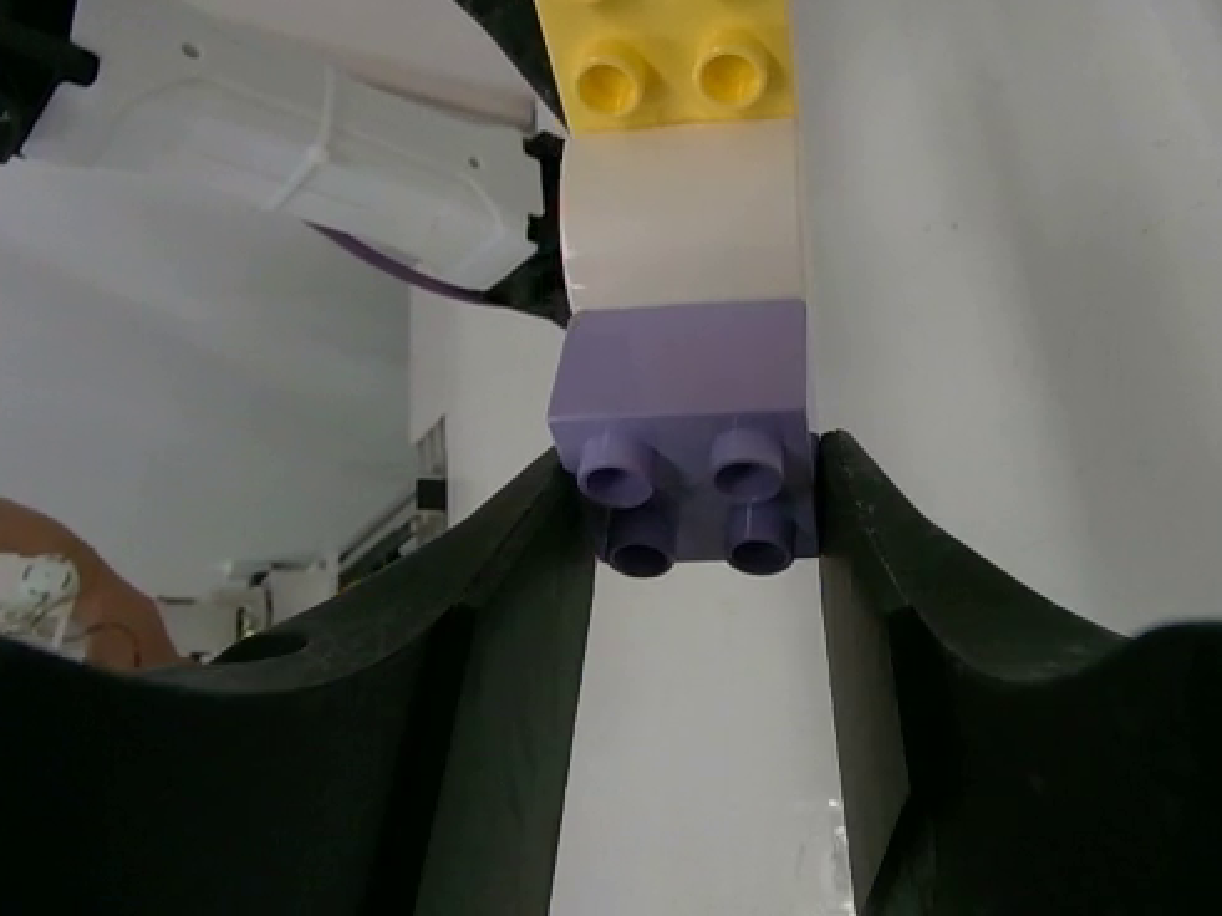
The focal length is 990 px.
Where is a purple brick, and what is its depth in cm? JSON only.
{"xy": [680, 431], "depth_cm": 11.9}
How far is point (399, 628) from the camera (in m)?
0.077
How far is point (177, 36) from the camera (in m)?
0.363
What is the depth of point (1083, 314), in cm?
37.1
